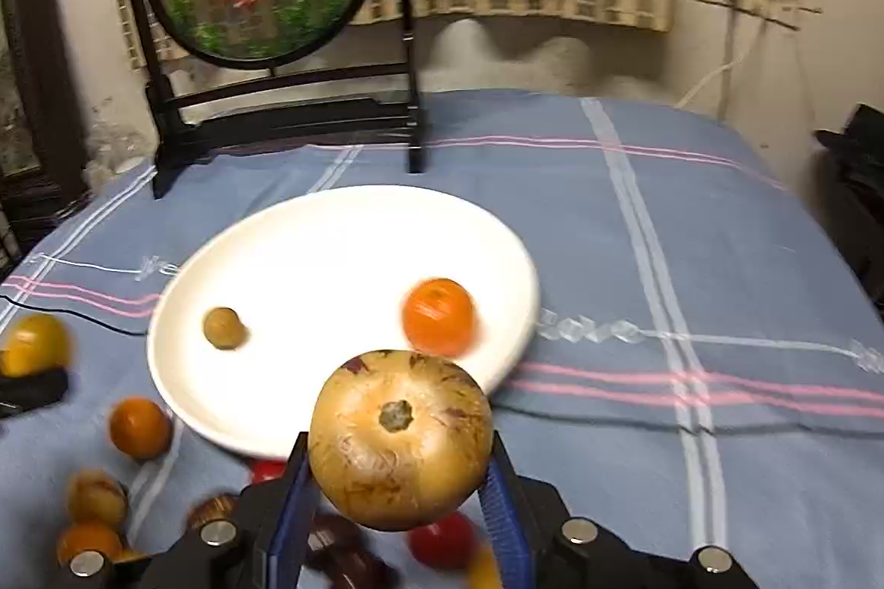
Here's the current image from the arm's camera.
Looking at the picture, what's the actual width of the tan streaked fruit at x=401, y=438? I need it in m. 0.043
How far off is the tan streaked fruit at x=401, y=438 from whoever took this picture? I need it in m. 0.099
